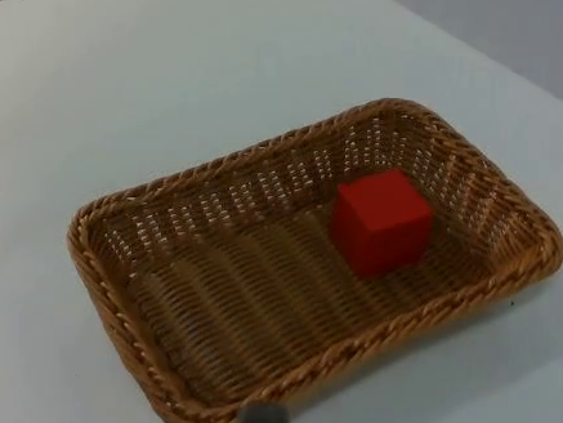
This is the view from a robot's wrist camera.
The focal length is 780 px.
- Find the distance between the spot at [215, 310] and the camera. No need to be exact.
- About 0.54 meters.
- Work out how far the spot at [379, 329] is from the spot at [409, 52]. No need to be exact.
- About 0.39 meters.
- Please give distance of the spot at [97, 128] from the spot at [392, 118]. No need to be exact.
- About 0.26 meters.
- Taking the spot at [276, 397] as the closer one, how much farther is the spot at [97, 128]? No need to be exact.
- About 0.24 meters.
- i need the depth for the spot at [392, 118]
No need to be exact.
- About 0.62 meters.
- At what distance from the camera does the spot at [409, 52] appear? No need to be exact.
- About 0.79 meters.
